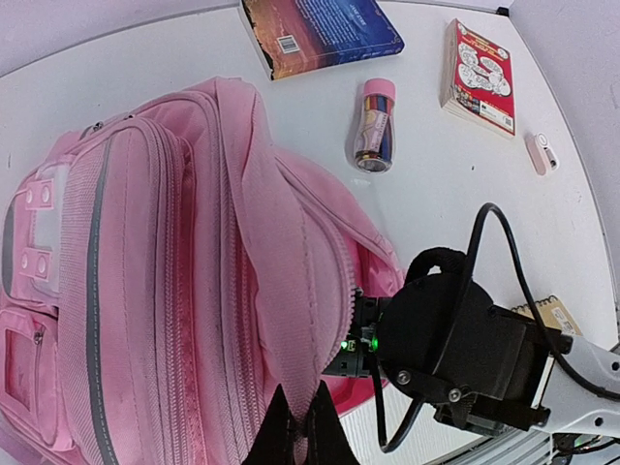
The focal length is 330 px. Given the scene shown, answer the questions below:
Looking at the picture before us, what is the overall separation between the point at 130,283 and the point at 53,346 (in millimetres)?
191

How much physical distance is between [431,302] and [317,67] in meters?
0.362

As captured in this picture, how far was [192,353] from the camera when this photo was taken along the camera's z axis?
146 mm

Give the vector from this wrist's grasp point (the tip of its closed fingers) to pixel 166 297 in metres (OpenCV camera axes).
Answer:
(-0.067, -0.017, 0.061)

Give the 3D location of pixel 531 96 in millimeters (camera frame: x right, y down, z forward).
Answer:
(423, -240, 470)

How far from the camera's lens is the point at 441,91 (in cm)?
43.8

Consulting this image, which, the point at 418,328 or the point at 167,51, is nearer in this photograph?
the point at 418,328

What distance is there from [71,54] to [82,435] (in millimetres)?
537

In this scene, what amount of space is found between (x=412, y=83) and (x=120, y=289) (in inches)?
17.87

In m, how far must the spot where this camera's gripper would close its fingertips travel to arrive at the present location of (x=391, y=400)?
0.309

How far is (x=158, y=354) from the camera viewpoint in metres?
0.145

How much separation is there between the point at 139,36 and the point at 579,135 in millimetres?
797

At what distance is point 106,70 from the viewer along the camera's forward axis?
39.4 centimetres

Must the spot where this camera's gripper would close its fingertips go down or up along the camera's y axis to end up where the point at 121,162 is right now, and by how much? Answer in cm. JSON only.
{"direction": "up", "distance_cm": 9.1}

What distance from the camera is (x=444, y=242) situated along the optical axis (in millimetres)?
388

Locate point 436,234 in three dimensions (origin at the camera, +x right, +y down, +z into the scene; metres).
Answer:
(0.169, 0.010, 0.389)

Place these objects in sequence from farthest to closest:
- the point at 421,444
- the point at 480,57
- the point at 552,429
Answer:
the point at 480,57 > the point at 421,444 > the point at 552,429

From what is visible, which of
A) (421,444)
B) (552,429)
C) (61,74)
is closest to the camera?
(552,429)

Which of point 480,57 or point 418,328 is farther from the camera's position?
point 480,57

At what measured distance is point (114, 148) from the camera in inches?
7.07

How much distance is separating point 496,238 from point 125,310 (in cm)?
43.7

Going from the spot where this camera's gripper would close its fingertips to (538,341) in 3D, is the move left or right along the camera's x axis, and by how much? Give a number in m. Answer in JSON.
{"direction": "right", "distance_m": 0.145}

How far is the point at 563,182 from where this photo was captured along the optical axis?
0.438 metres

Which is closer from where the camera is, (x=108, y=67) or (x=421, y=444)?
(x=421, y=444)

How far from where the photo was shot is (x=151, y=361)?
14.4cm

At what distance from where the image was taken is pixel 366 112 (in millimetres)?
386

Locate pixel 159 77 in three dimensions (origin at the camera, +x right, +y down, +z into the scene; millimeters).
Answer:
(-197, -209, 398)
